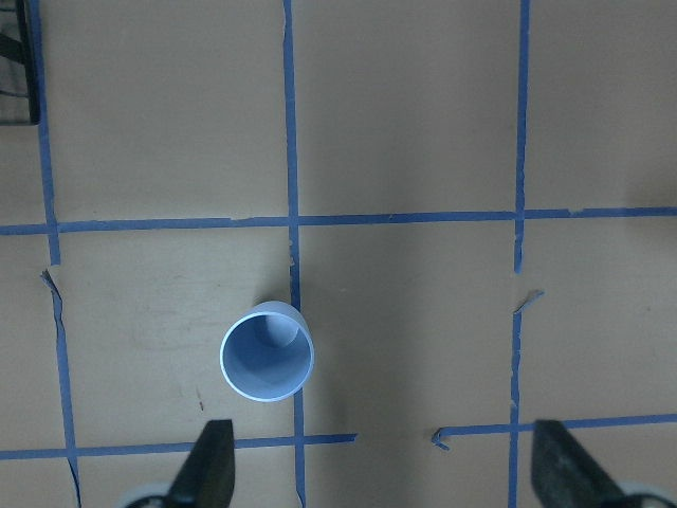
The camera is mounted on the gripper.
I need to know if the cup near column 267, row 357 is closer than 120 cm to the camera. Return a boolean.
True
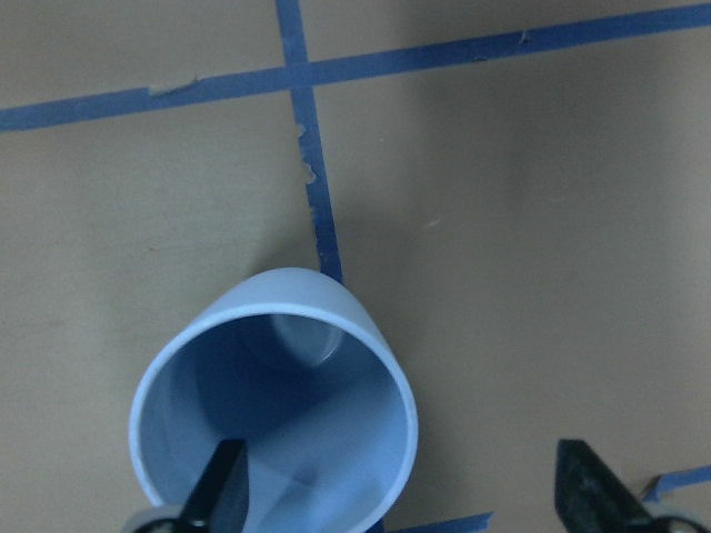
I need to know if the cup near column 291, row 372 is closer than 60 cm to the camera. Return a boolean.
True
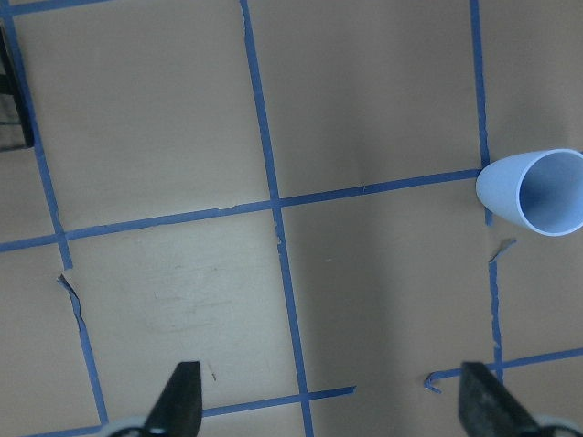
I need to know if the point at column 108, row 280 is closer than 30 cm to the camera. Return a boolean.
False
